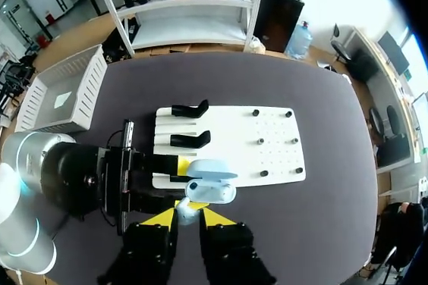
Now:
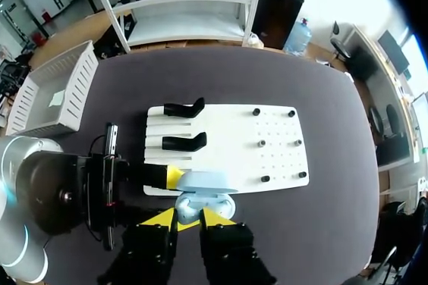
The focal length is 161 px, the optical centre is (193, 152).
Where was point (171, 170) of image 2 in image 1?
[181, 159]
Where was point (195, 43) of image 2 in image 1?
[198, 47]
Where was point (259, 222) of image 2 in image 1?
[259, 214]
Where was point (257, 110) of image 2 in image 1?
[256, 111]
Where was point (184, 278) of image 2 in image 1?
[189, 268]
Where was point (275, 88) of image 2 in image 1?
[274, 91]
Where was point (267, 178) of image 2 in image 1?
[266, 173]
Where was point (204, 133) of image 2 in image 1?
[208, 132]
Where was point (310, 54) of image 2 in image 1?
[312, 56]
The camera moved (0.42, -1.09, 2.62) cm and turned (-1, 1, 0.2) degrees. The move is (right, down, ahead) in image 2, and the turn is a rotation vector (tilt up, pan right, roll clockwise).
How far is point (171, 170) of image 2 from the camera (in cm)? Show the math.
Same point in image 1: (181, 159)
Lens distortion: small
Corrected for the turn = (181, 159) rotated by (1, -1, -0.2) degrees = (178, 156)
Disparity in y = 156 - 170 = -14 px
Pixels from centre = 156 - 152 = 4 px
Depth = (focal length * move down - pixels from centre * move ahead) / disparity = (161 * (-1.09) - 4 * 2.62) / (-14) = (-175.49 - 10.48) / (-14) = -185.97 / (-14) = 13.3 cm
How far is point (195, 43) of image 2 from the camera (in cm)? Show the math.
Same point in image 1: (198, 47)
Lens distortion: too large to triangulate
Estimated depth ≈ 127.8 cm
